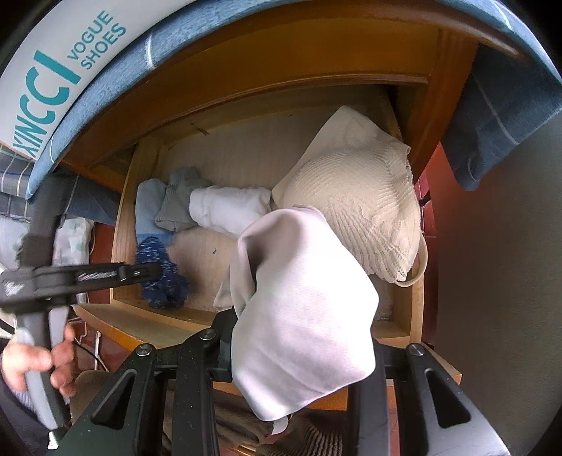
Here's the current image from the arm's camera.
which one is more distant the pale grey garment located at (301, 315) or point (266, 64)
1: point (266, 64)
2: the pale grey garment located at (301, 315)
1
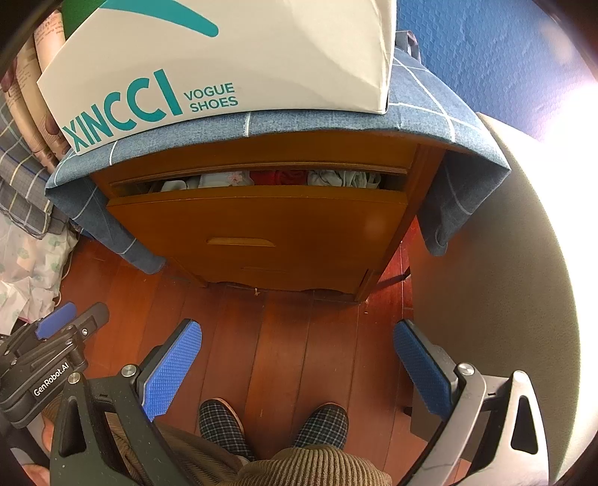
which one is more distant the underwear located at (239, 178) or point (272, 264)
1: point (272, 264)
2: the underwear located at (239, 178)
1
